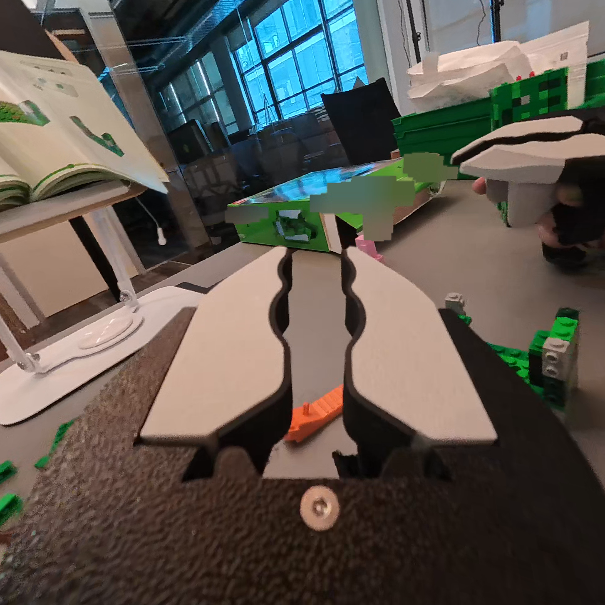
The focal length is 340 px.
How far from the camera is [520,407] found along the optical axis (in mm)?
69

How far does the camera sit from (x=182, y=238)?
3.981 m

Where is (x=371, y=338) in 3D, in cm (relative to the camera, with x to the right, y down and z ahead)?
(1.8, 0.9, 8.5)

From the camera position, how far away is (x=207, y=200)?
3898 millimetres

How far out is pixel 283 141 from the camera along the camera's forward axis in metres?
3.981

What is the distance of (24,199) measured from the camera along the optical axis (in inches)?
12.54

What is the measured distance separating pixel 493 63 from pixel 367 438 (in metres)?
0.564

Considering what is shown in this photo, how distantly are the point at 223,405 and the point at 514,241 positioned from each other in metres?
0.362

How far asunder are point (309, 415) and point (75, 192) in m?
0.342

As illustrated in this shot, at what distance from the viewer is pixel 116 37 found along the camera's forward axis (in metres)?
3.018

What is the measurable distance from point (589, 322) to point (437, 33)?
4696 mm

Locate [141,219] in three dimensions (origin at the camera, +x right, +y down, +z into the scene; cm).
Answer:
(-171.6, -91.2, 361.7)

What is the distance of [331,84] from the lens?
177.33 inches

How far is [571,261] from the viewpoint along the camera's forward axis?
0.265m

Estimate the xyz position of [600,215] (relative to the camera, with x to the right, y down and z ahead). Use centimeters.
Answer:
(19.4, -5.7, 20.5)

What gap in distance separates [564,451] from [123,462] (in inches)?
3.10

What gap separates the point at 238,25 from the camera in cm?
453.4

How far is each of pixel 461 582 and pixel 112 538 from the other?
4.7cm
